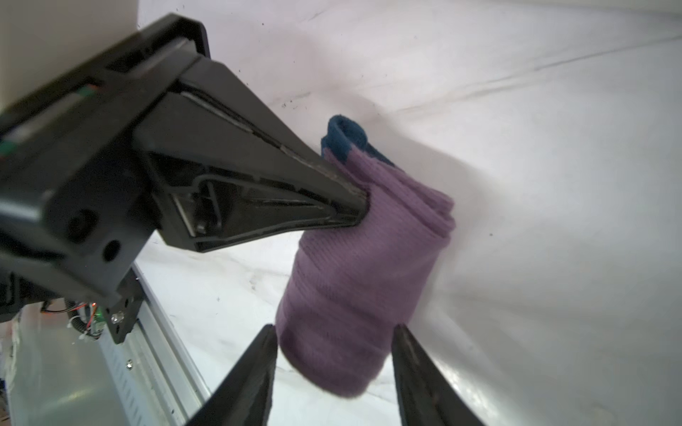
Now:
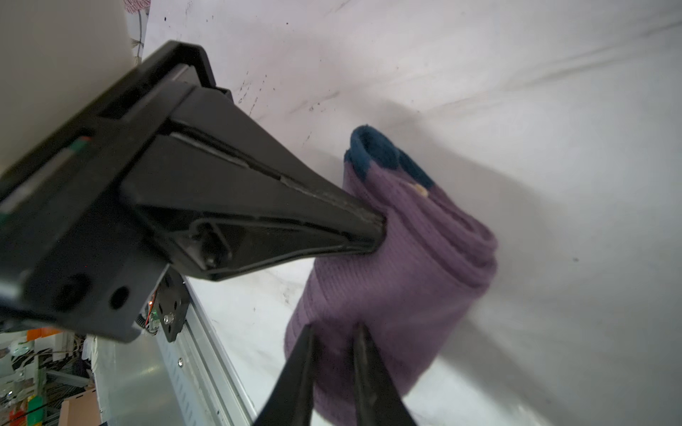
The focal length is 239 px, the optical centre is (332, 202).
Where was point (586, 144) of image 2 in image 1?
[499, 146]
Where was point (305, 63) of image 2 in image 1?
[280, 62]
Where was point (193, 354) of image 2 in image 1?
[145, 354]
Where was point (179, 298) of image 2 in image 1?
[131, 295]
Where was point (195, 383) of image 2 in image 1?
[147, 385]
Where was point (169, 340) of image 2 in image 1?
[117, 341]
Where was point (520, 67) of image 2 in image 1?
[457, 84]
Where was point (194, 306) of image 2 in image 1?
[149, 303]
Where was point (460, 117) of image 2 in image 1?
[412, 120]
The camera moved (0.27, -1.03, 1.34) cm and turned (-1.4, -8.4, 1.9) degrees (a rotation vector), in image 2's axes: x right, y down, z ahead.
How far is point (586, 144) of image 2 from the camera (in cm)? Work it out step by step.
Match in image 1: (499, 146)
Lens distortion: small
Without the rotation = (499, 146) rotated by (1.4, 8.4, -1.9) degrees = (557, 125)
Shift in x = 557 − 586 = -29 px
Pixels from centre = 557 − 332 = 225 px
Depth = (focal length × move right − pixels from centre × move ahead) / shift = (239 × 0.27 − 225 × 1.34) / (-29) = (64.53 − 301.5) / (-29) = -236.97 / (-29) = 8.2 cm
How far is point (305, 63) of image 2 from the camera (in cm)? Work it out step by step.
Match in image 1: (280, 62)
Lens distortion: small, but non-square pixels can throw off triangulation
Estimated depth ≈ 16.5 cm
